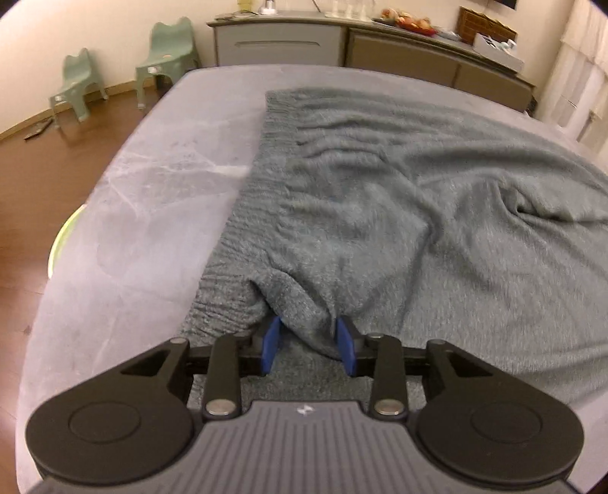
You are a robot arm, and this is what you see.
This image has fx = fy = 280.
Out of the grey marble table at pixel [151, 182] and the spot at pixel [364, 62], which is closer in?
grey marble table at pixel [151, 182]

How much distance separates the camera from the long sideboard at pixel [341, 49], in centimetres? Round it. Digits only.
107

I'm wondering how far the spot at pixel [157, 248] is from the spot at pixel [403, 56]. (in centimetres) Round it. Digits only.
141

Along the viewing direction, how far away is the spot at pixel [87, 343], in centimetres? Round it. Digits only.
15

